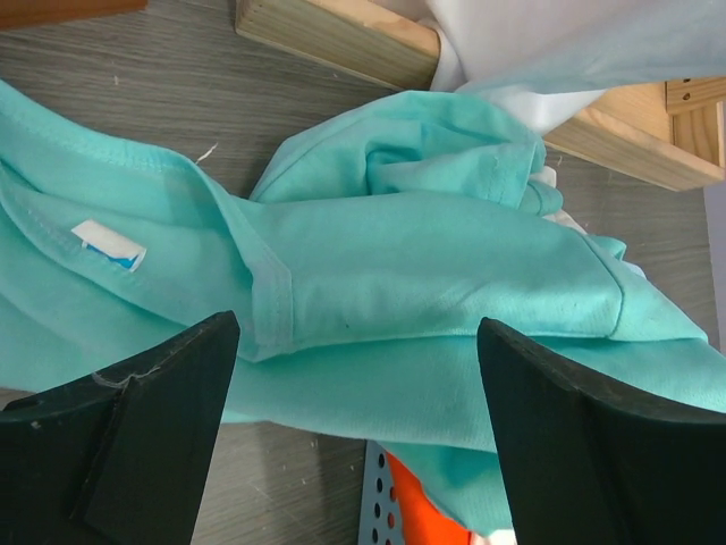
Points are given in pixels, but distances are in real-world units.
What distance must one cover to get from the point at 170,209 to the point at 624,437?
0.206 metres

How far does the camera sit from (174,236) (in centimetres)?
20.4

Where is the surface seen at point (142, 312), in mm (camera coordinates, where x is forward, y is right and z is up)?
(188, -94, -16)

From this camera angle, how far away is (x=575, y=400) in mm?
82

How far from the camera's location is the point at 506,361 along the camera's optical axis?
0.119 meters

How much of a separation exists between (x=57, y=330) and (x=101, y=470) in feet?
0.440

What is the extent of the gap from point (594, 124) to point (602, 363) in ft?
0.978

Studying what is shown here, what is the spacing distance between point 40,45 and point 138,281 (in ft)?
0.435

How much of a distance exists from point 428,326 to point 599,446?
0.091 m

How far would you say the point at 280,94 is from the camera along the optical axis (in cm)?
28.1

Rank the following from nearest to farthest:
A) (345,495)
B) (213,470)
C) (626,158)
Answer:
(213,470), (345,495), (626,158)

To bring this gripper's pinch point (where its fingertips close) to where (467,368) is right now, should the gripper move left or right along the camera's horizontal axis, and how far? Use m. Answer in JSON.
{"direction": "right", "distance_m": 0.040}

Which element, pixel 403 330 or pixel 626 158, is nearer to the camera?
pixel 403 330

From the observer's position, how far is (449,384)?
159 millimetres

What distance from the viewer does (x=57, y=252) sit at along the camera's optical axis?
0.591 ft

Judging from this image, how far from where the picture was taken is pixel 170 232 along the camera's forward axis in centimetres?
20.5

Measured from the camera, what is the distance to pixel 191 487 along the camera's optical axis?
4.31 inches

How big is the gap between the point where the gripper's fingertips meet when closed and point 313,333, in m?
0.019

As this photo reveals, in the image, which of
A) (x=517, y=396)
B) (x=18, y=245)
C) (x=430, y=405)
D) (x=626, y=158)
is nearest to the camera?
(x=517, y=396)

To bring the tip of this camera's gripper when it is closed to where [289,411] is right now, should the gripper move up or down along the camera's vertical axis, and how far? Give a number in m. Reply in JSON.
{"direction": "down", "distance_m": 0.035}

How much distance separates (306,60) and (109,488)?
281mm

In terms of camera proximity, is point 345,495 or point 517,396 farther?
point 345,495

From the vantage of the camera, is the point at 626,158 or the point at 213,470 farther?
the point at 626,158

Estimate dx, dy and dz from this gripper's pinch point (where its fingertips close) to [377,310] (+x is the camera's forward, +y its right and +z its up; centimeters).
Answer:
(1.0, 0.7, 0.4)

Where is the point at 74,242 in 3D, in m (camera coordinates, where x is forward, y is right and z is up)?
(0.184, -0.121, 0.013)

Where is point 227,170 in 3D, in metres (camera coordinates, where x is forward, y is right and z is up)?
(0.260, -0.080, 0.061)

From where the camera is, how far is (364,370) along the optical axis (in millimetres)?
165
